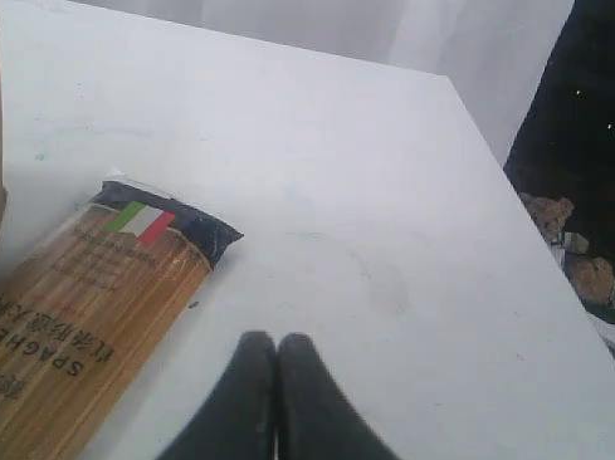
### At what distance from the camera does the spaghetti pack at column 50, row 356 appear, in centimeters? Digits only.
26.5

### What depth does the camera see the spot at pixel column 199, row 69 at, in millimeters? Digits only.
599

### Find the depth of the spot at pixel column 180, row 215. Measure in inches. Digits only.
14.4

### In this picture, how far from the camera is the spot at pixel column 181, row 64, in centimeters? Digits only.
59.8

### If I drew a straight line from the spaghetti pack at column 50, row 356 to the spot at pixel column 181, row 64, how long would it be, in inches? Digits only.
15.6

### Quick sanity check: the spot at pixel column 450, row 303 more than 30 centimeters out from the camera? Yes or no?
Yes

